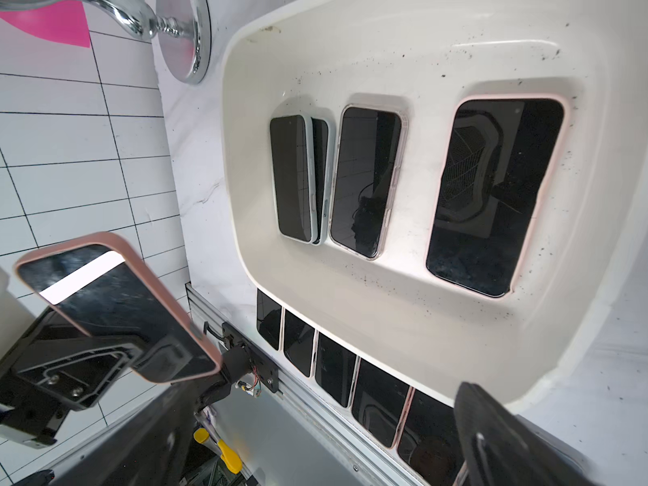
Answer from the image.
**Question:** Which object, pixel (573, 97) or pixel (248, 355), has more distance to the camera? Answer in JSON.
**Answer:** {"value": "pixel (248, 355)"}

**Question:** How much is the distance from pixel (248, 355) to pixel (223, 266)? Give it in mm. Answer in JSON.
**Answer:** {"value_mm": 191}

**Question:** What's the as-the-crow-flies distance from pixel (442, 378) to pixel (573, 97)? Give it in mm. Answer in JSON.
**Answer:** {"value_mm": 215}

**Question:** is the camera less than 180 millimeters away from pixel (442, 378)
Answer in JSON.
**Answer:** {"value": false}

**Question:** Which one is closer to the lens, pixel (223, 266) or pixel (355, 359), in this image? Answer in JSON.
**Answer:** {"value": "pixel (355, 359)"}

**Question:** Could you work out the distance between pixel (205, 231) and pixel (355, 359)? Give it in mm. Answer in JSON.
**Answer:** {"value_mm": 429}

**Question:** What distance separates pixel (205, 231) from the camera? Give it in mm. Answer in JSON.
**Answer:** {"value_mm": 616}

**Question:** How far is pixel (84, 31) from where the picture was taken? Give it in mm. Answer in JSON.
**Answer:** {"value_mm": 440}

